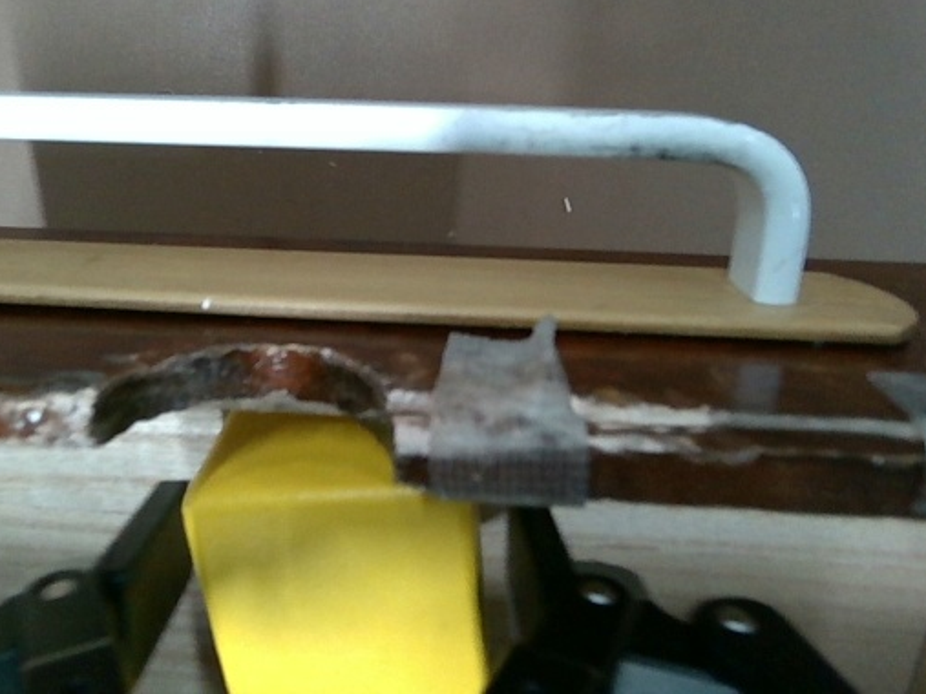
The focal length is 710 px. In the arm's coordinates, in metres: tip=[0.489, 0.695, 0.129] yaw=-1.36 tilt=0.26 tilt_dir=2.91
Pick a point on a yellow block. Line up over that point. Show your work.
Yellow block: pixel (338, 574)
Going straight down, the gripper lands at: (356, 515)
Offset right in the picture ≈ 0.003 m
Offset up in the picture ≈ 0.018 m (as if seen from straight overhead; perspective puts the point's pixel below the landing spot)
Picture right, in the arm's axes = (cos(yaw), sin(yaw)) = (cos(-1.36), sin(-1.36)) = (0.209, -0.978)
Picture up, in the arm's axes = (-sin(yaw), cos(yaw)) = (0.978, 0.209)
Move = offset right × picture right + offset up × picture up = 0.003 × (0.209, -0.978) + 0.018 × (0.978, 0.209) = (0.018, 0.001) m
Target = tip + move = (0.489, 0.695) + (0.018, 0.001) = (0.507, 0.696) m
Distance to move = √(0.018² + 0.001²) = 0.018 m
Lined up before moving (within 0.02 m)? 0.018 < 0.02, so yes
